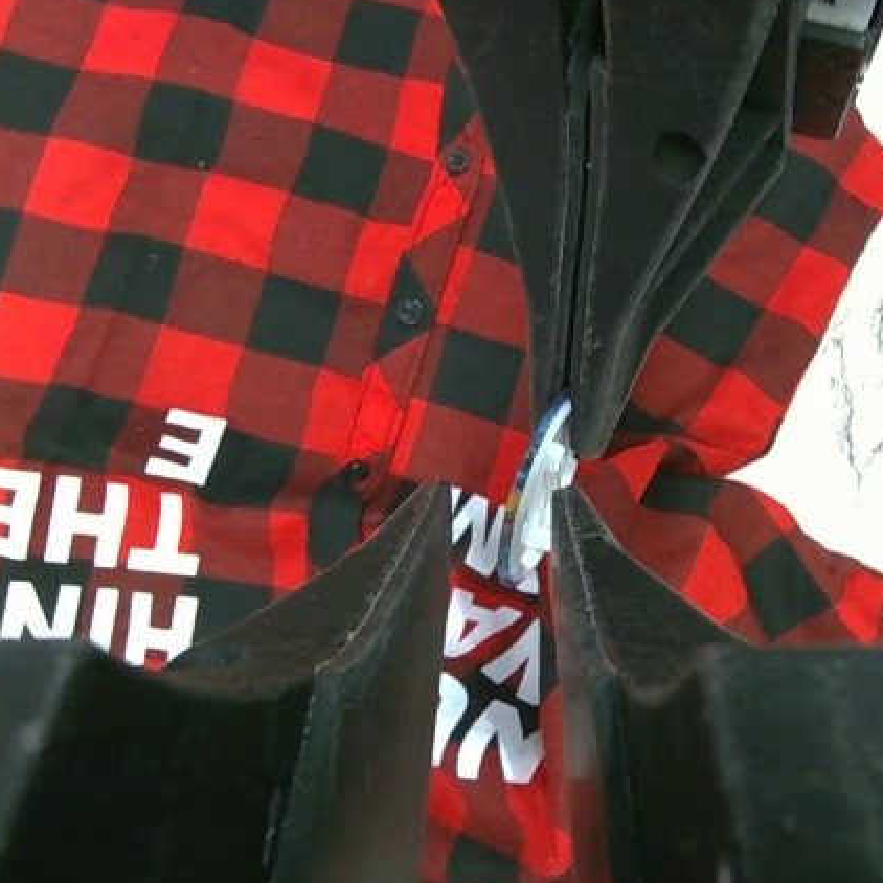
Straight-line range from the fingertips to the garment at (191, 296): twenty-eight centimetres.
